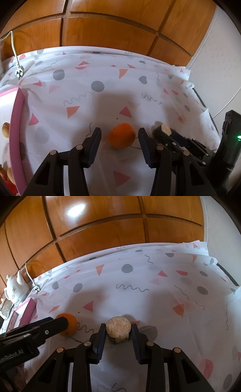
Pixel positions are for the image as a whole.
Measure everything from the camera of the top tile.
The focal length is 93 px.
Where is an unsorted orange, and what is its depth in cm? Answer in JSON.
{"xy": [121, 135], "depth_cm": 11.0}
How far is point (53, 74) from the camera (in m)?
0.169
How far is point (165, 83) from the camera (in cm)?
30.9
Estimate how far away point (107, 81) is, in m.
0.225
